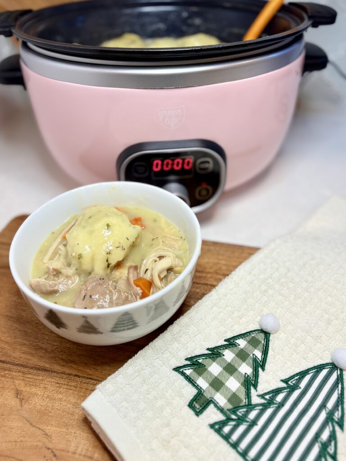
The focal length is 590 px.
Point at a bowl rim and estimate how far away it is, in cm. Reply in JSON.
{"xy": [115, 308], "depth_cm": 43.9}
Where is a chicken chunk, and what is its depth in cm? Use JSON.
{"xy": [108, 291], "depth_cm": 47.7}
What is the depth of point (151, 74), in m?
0.528
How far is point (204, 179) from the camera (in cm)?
60.7
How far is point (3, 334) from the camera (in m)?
0.529
